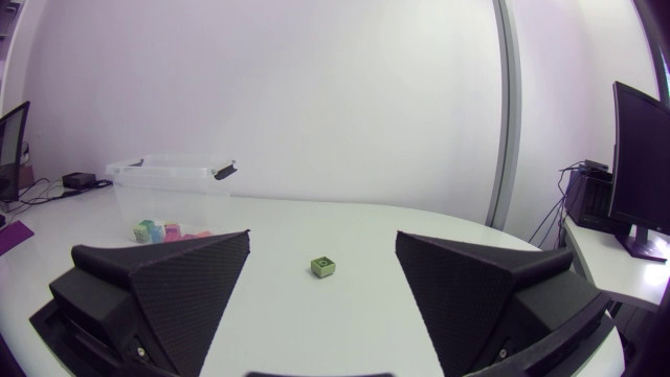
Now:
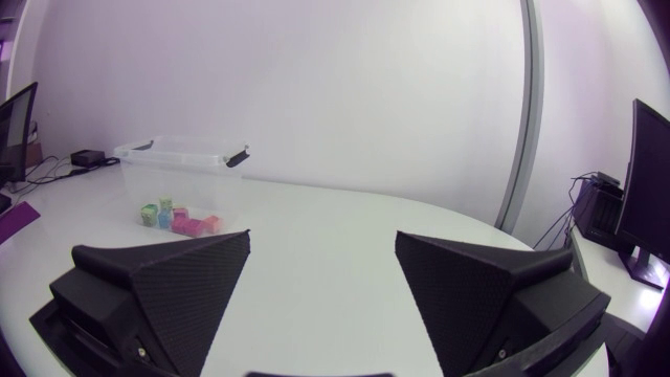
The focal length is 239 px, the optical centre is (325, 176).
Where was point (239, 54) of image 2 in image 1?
[223, 73]
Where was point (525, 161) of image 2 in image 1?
[509, 158]
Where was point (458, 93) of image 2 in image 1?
[438, 99]
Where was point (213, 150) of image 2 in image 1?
[201, 164]
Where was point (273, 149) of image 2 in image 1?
[261, 165]
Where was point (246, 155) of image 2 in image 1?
[233, 169]
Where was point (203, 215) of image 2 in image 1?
[195, 230]
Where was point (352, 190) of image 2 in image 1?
[340, 201]
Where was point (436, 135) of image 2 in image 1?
[419, 141]
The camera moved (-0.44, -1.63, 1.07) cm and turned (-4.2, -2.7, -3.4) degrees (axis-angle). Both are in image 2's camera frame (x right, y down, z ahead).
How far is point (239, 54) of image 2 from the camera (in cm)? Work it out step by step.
In image 1: (223, 73)
Lens distortion: too large to triangulate
Depth by eye ≈ 67.5 cm
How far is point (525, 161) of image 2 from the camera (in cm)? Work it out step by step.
In image 1: (509, 158)
Lens distortion: too large to triangulate
Depth by eye ≈ 50.9 cm
